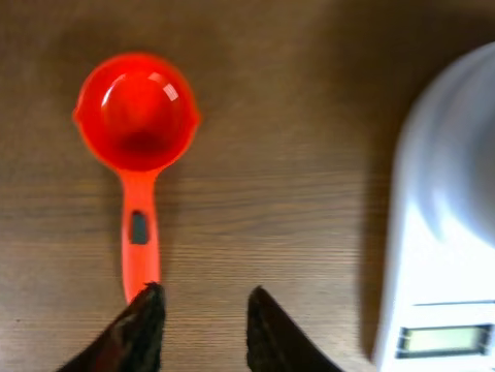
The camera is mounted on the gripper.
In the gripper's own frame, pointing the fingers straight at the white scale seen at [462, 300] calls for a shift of 16.0 cm right and 8.5 cm down.
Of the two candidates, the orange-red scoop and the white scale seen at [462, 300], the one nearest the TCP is the orange-red scoop.
